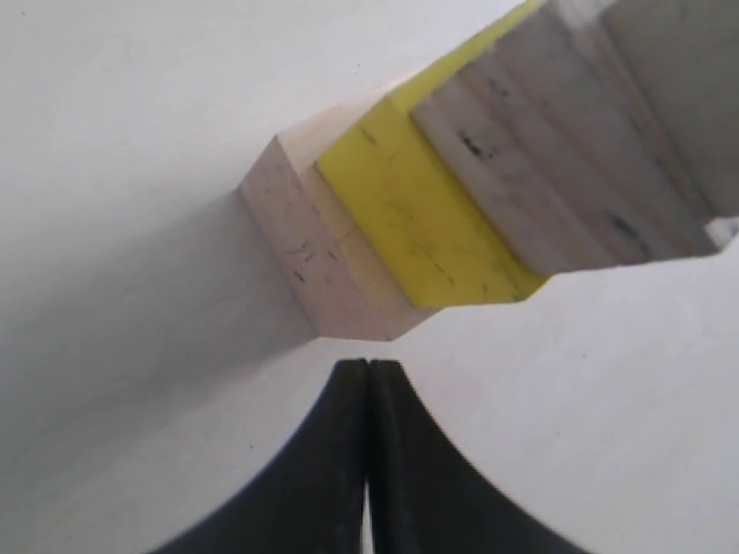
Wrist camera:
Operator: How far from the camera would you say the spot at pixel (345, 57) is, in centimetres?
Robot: 28.0 centimetres.
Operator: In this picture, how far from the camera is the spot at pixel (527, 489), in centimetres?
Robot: 29.1 centimetres.
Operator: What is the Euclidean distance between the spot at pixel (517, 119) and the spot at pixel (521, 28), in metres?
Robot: 0.017 metres.
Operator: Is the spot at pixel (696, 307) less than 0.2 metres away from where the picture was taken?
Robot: No.
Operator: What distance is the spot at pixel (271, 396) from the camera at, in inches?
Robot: 9.7 inches.
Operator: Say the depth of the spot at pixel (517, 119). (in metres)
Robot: 0.105 metres.
